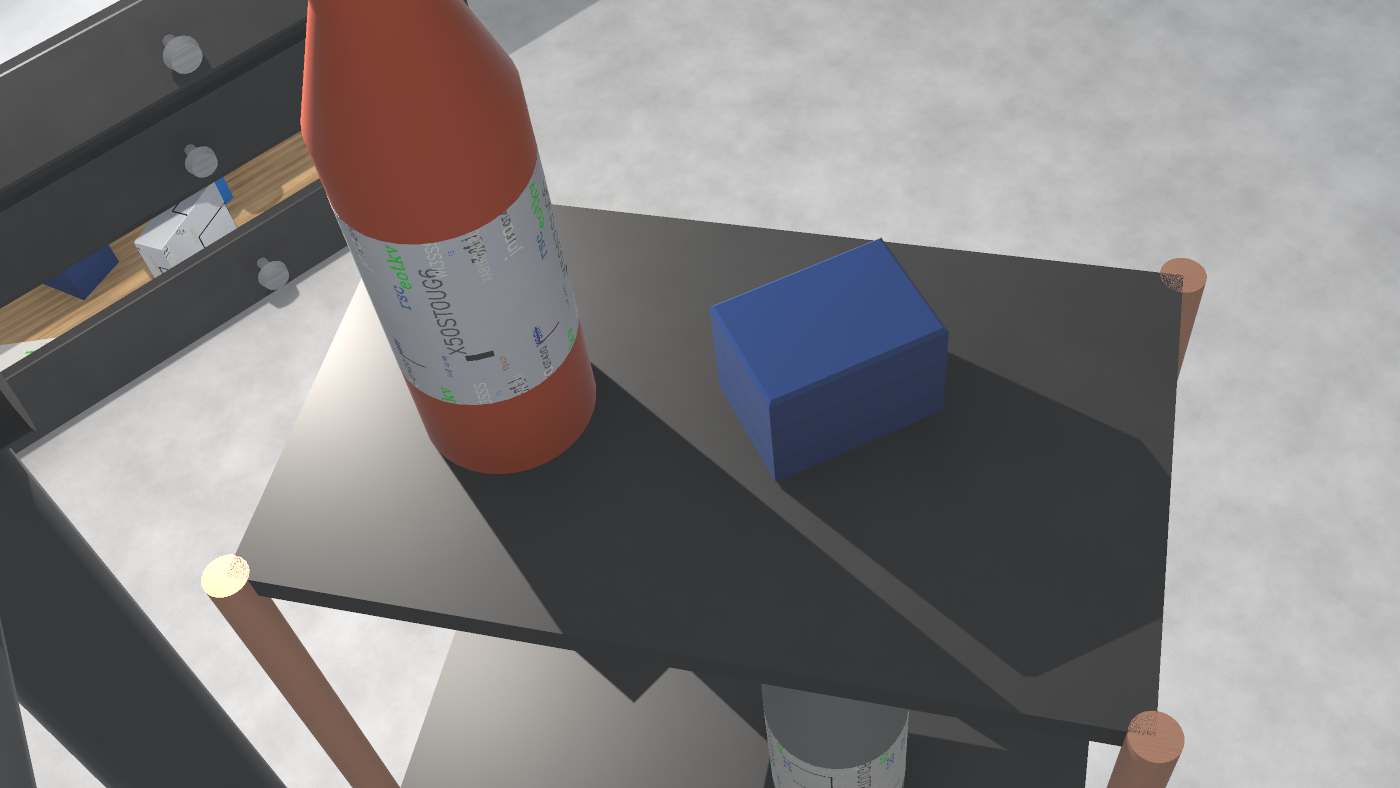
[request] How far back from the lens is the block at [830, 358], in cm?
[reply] 45.6
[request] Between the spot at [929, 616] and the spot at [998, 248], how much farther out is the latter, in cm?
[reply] 92.0
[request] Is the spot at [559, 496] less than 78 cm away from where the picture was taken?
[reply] yes
